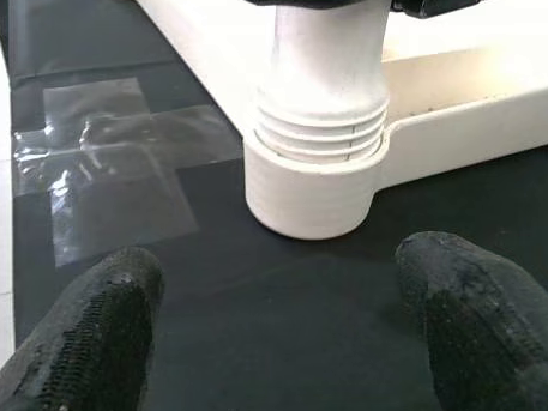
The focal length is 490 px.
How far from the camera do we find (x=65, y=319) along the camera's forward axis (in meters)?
0.070

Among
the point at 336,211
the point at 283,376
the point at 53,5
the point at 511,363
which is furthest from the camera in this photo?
the point at 53,5

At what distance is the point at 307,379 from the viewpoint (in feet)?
0.557

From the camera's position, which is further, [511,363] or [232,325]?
[232,325]

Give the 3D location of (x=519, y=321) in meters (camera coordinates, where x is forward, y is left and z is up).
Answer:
(0.068, -0.034, -0.016)

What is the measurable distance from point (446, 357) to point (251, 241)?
0.466ft

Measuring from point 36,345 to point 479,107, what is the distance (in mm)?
220

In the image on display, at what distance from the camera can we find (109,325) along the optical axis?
2.83 inches

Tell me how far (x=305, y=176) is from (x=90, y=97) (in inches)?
7.31

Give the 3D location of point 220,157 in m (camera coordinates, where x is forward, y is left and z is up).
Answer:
(0.265, 0.031, 0.026)

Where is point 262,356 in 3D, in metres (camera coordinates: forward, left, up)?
(0.175, 0.005, -0.055)

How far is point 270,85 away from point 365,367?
11.1 centimetres

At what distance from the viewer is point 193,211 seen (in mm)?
230

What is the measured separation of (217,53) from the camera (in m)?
0.277

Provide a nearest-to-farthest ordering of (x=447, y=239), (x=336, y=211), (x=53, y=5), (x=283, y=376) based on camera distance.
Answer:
(x=447, y=239) → (x=283, y=376) → (x=336, y=211) → (x=53, y=5)

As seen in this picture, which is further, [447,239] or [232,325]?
[232,325]

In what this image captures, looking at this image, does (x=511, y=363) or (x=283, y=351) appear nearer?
(x=511, y=363)

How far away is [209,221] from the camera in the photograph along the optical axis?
22.5cm

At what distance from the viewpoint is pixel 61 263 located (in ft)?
0.659

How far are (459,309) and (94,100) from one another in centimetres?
28.6

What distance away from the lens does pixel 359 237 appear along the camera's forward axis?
0.729 feet

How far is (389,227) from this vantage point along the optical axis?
228 mm

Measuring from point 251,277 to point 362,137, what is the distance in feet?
0.237
